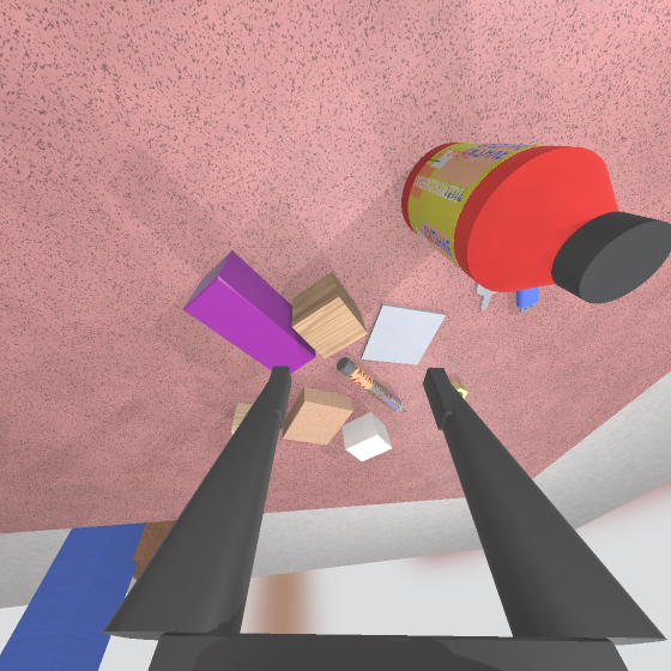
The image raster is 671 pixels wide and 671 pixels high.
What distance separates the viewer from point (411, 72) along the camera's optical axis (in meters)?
0.16

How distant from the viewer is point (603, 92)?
6.90 inches

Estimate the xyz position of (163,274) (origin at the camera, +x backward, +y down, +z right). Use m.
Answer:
(-0.212, -0.049, -0.141)

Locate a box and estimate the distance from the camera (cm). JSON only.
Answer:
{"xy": [316, 416], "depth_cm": 31.4}

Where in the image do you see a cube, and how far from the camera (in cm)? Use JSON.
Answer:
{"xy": [327, 316], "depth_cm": 20.3}

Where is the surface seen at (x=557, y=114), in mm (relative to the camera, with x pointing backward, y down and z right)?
(-179, -153, 154)

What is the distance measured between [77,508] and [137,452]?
20.7 centimetres

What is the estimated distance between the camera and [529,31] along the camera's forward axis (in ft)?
0.50

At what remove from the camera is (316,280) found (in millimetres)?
232

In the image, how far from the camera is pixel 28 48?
0.439ft

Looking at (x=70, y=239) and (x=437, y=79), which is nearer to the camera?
(x=437, y=79)

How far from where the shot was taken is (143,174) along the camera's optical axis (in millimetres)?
171

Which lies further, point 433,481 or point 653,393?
point 653,393

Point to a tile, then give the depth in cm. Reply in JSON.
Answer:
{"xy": [402, 334], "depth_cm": 27.8}

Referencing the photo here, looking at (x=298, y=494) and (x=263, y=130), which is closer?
(x=263, y=130)

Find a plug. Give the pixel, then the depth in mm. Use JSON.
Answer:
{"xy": [526, 298], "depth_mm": 261}

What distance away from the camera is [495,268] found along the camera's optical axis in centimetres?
12.2

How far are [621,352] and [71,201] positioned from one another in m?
0.60

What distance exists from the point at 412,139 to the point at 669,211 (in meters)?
0.26

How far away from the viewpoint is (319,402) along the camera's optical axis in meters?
0.30

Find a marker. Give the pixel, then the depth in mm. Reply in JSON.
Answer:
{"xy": [369, 385], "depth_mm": 301}

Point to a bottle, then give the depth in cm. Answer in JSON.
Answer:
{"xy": [532, 219], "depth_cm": 10.4}

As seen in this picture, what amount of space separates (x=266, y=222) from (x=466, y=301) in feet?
0.68
